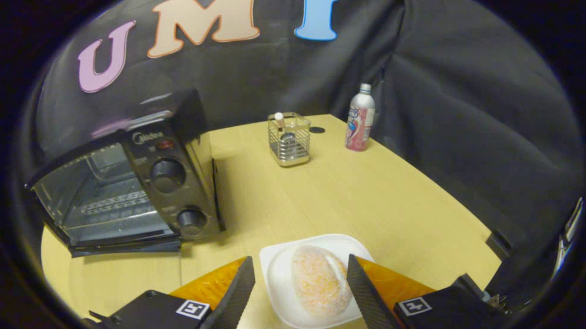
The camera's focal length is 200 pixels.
How much distance separates the camera from pixel [215, 153]?

It's about 496mm away.

What's the as-the-crow-flies distance from pixel [264, 164] to pixel [242, 215]?

I'd say 164mm.

Pixel [330, 201] is how far from the camera?

Roughly 340mm.

How far do you reckon pixel [462, 216] is from pixel [330, 201]?

~304mm

Estimate how far from the lens pixel [242, 215] is.

304mm.

How far is pixel [462, 216] from me, looking through this camera?

About 287mm from the camera.

closest to cam between pixel [155, 245] and pixel [263, 93]?

Pixel [155, 245] is the nearer one.

Can you tell how far pixel [264, 164] is from the camera?

About 437mm.

